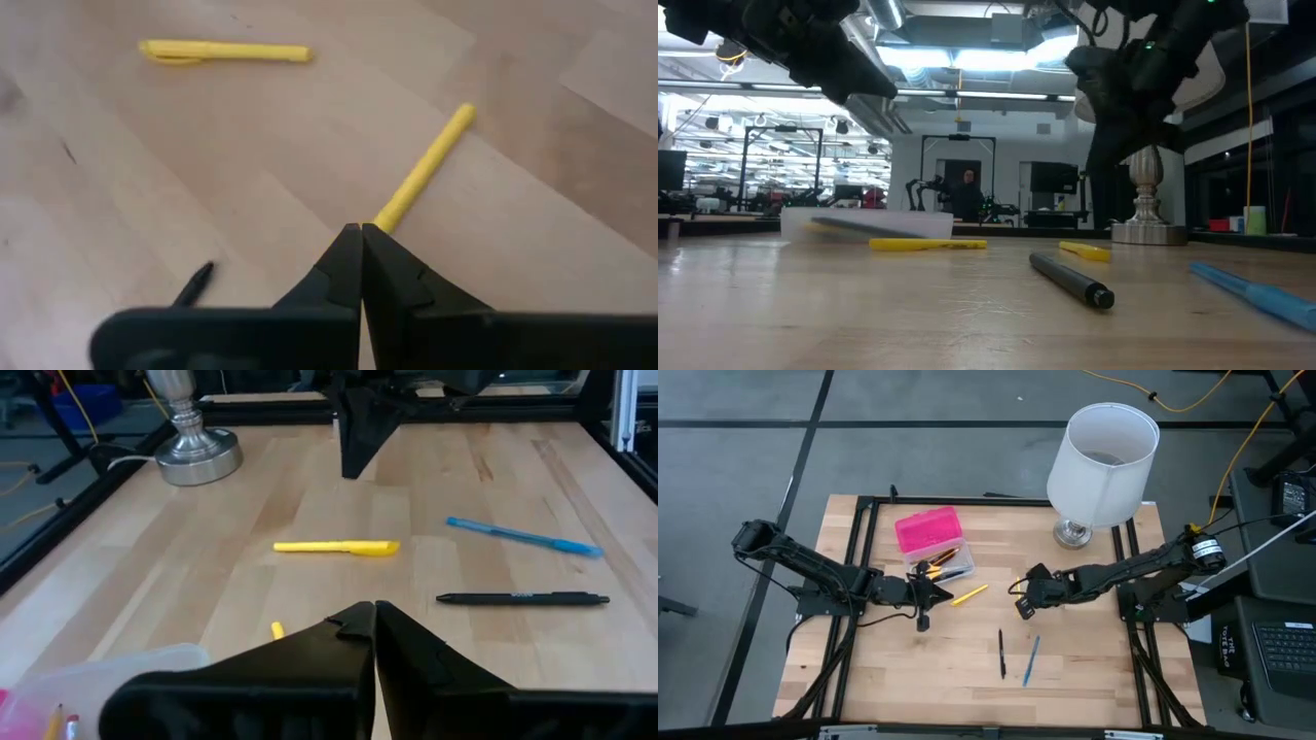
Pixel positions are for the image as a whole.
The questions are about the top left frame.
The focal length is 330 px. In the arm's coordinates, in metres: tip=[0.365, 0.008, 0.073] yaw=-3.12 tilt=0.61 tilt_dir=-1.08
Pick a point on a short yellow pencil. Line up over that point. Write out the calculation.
Short yellow pencil: at (424, 170)
Going straight down, the gripper lands at: (391, 241)
Error right in the image ≈ 0.019 m
Error up in the image ≈ 0.039 m
Image right, in the arm's axes = (cos(yaw), sin(yaw)) = (cos(-3.12), sin(-3.12)) = (-1.000, -0.022)
Image up, in the arm's axes = (-sin(yaw), cos(yaw)) = (0.022, -1.000)
Move = error right · image right + error up · image up = 0.019 · (-1.000, -0.022) + 0.039 · (0.022, -1.000) = (-0.018, -0.039) m
Target = tip + move = (0.365, 0.008) + (-0.018, -0.039) = (0.347, -0.031) m
Distance to move = √((-0.018)² + (-0.039)²) = 0.043 m
Lined up before moving (within 0.02 m)? 0.043 ≥ 0.02, so no
